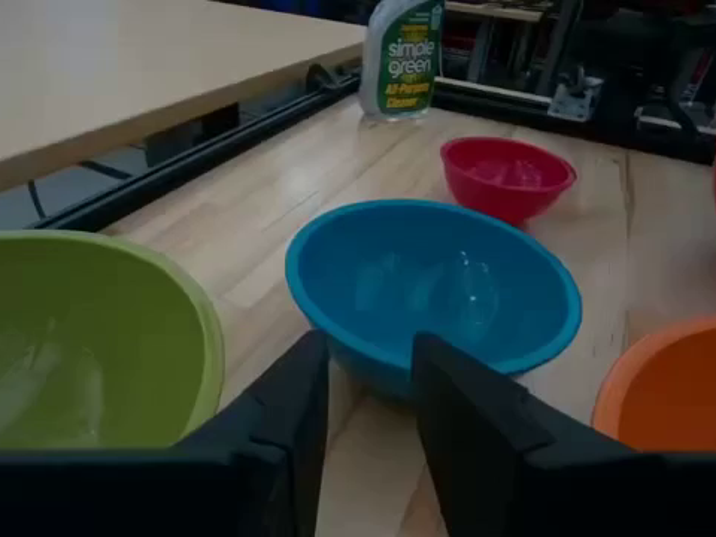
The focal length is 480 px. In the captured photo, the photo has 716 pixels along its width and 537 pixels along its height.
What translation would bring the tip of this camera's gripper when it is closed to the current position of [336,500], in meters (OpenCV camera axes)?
(-0.015, 0.086, 0.109)

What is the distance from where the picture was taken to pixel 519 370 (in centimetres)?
21.1

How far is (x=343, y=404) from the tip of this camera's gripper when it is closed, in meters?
0.164

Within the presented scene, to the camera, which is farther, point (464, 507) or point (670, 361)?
point (670, 361)

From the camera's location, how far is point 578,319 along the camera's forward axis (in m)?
0.236

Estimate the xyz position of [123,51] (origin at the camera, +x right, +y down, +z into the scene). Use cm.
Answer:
(-34.8, -32.1, 69.8)

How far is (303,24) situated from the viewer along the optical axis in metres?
0.969

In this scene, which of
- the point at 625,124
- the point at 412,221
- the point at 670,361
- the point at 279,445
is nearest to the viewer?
the point at 279,445

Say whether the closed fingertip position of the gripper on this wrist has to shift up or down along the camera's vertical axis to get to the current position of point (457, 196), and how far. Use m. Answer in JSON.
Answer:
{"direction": "up", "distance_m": 0.085}

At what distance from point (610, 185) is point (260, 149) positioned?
38.8cm

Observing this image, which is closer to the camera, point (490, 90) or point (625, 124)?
point (625, 124)

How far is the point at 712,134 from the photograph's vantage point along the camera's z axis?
628 millimetres

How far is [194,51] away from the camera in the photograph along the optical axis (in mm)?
724

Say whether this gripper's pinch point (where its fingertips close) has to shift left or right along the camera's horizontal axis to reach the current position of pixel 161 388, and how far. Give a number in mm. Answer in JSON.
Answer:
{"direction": "left", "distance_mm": 92}

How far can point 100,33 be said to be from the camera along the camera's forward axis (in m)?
0.774

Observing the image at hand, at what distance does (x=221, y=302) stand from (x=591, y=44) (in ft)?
1.842

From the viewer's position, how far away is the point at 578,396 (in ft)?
0.931

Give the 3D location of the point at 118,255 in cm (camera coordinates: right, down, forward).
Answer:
(-11.4, -0.6, 22.5)

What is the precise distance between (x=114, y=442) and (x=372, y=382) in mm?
125

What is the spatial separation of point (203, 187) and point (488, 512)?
0.432 m

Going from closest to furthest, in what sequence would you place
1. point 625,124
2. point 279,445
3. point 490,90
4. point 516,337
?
point 279,445 → point 516,337 → point 625,124 → point 490,90

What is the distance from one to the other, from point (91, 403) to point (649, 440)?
0.252m

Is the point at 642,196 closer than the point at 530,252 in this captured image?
No

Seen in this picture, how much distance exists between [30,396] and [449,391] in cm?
23.3

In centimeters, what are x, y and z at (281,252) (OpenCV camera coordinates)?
(-6.0, -1.2, 37.5)

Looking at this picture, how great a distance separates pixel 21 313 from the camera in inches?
8.94

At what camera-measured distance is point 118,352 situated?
22.9 centimetres
